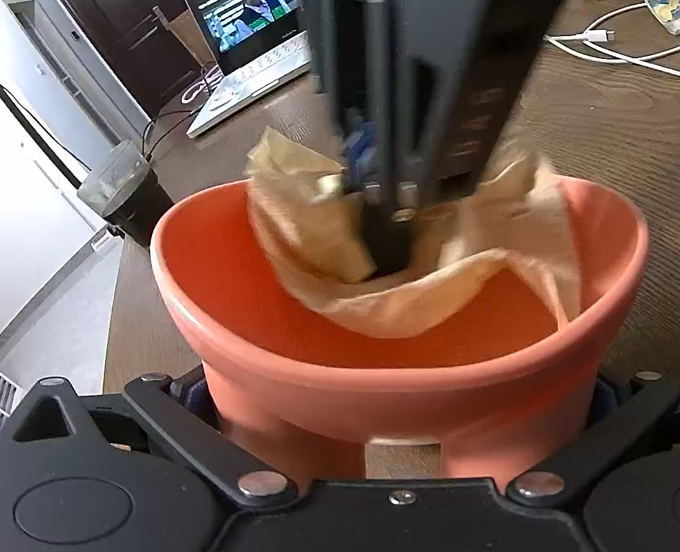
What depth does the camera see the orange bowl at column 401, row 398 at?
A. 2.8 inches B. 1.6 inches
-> A
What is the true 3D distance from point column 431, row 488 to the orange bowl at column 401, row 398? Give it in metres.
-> 0.015 metres.
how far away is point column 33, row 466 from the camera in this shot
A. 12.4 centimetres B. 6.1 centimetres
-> B
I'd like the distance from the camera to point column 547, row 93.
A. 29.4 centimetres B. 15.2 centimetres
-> A
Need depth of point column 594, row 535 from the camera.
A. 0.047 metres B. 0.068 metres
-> A
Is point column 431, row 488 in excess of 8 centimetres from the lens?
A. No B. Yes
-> A
